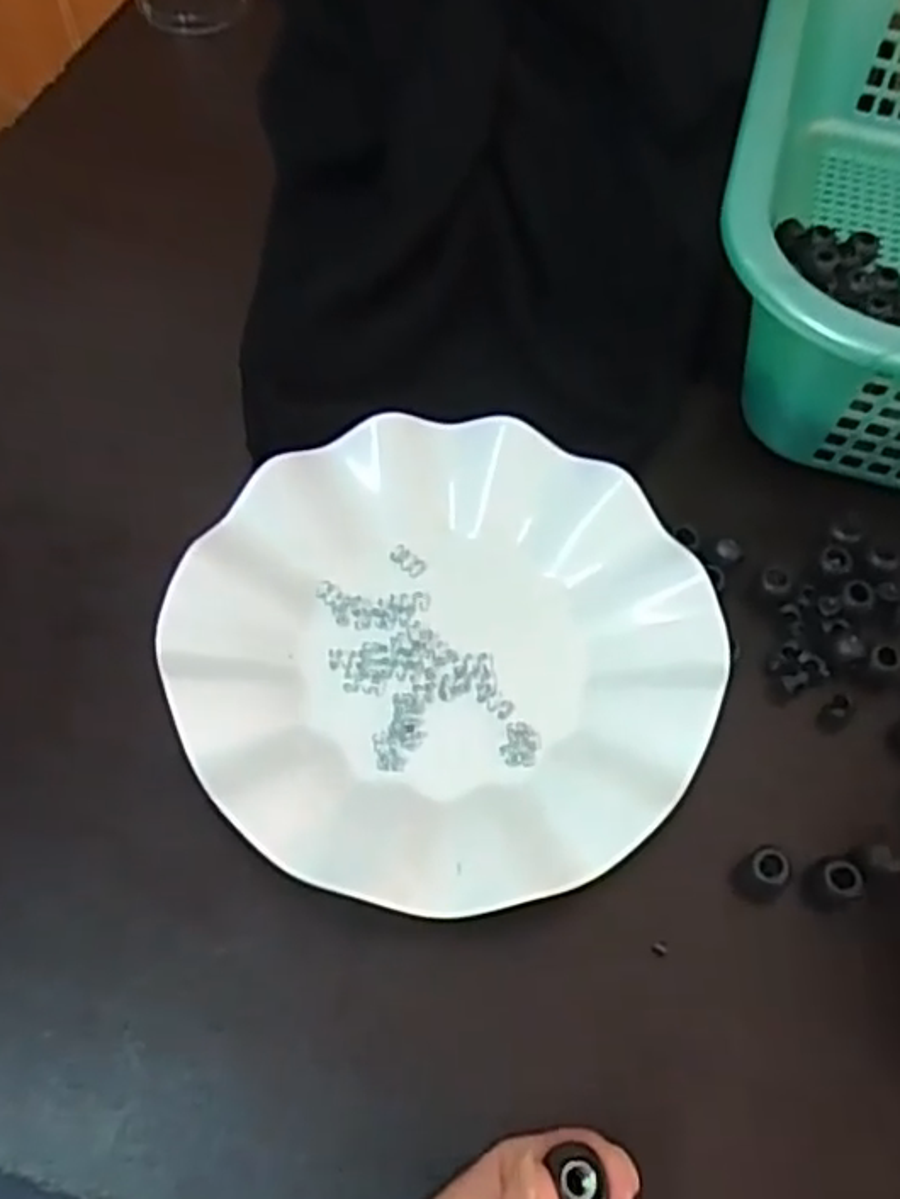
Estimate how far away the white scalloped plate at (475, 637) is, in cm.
34.1
